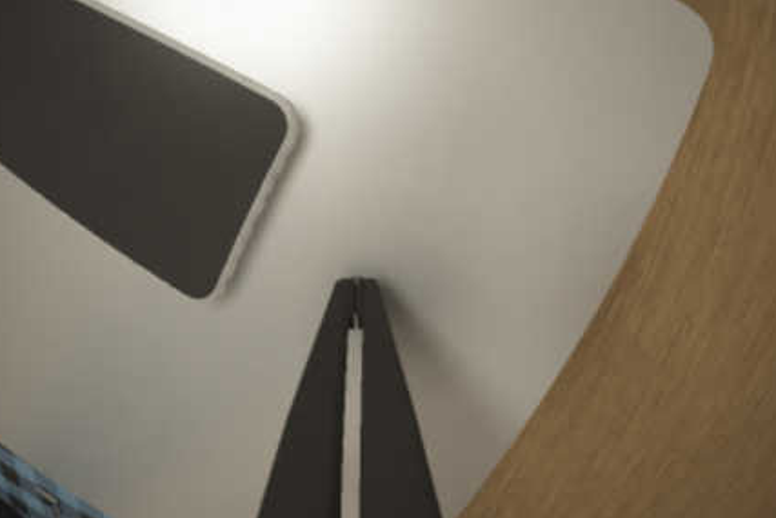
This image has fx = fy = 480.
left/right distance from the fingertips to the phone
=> Left: 7.7 cm
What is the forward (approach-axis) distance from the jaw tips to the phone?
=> 2.5 cm
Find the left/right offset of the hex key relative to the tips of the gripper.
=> Left: 19.2 cm
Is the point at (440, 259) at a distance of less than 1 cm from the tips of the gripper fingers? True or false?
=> False
